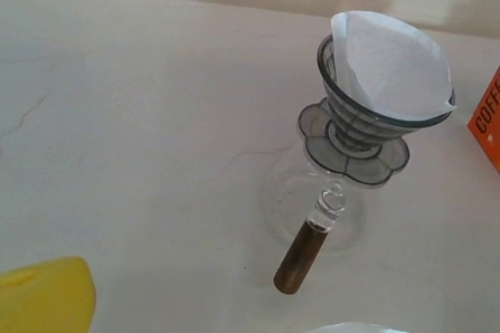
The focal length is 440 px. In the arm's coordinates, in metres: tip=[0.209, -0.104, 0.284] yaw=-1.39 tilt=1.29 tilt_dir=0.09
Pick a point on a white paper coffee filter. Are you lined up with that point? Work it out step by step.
White paper coffee filter: at (392, 67)
Where the gripper would land if lowered vertically: below the image
Gap right in the image ≈ 0.085 m
Gap up in the image ≈ 0.210 m
Image right, in the arm's axes = (cos(yaw), sin(yaw)) = (cos(-1.39), sin(-1.39)) = (0.180, -0.984)
Image up, in the arm's axes = (-sin(yaw), cos(yaw)) = (0.984, 0.180)
Move = gap right · image right + gap up · image up = 0.085 · (0.180, -0.984) + 0.210 · (0.984, 0.180) = (0.222, -0.046) m
Goal = tip + move = (0.209, -0.104) + (0.222, -0.046) = (0.431, -0.150) m
Distance to move = √(0.222² + (-0.046)²) = 0.227 m
Lined up (within 0.02 m)? 0.227 ≥ 0.02, so no
